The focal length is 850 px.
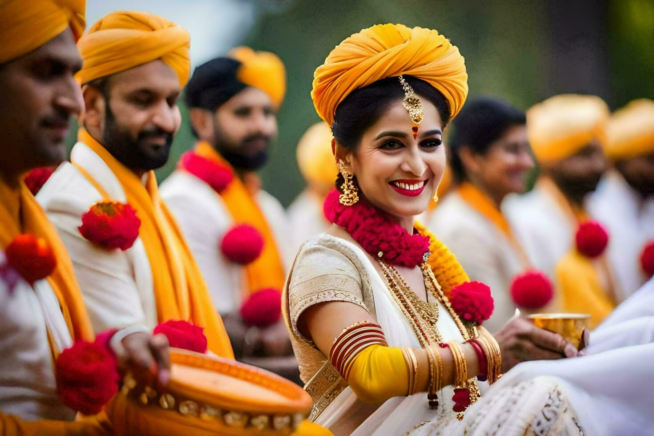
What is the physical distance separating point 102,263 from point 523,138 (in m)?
3.24

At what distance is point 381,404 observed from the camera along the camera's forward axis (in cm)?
249

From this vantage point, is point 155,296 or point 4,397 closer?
point 4,397

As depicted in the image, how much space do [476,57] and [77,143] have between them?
4.72 m

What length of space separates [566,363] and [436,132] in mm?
805

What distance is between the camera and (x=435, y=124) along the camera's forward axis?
2648mm

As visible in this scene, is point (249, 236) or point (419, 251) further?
point (249, 236)

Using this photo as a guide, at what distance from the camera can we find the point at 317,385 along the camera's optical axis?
2.58 m

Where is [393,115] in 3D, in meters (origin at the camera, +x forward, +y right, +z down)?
(2.58, 0.20, -0.31)

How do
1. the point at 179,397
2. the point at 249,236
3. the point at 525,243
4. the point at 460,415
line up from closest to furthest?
1. the point at 179,397
2. the point at 460,415
3. the point at 249,236
4. the point at 525,243

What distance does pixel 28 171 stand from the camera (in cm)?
218

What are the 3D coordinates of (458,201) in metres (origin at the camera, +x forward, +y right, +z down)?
(5.16, 0.80, -0.10)

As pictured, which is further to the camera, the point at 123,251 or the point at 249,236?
the point at 249,236

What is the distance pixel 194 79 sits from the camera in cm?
464

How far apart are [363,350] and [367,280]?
0.29 meters

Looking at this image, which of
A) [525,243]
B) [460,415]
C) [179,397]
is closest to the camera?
[179,397]

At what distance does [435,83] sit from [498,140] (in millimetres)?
2533

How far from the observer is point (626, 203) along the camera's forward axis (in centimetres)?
629

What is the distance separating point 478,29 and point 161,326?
507cm

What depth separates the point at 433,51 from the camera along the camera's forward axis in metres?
2.62

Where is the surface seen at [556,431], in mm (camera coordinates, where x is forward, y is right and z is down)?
(2078, 561, 522)

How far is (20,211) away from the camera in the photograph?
2.17m

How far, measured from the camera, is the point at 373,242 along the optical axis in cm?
261
